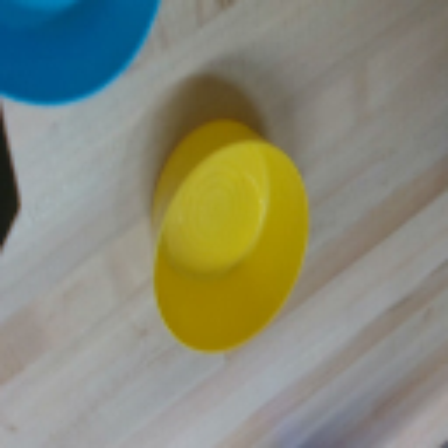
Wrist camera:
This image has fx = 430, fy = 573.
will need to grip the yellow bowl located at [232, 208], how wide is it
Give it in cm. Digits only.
10.6
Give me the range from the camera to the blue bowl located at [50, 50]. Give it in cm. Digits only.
22.1
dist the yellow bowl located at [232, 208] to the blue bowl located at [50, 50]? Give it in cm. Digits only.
14.7
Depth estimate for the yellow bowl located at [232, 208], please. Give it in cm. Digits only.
31.8
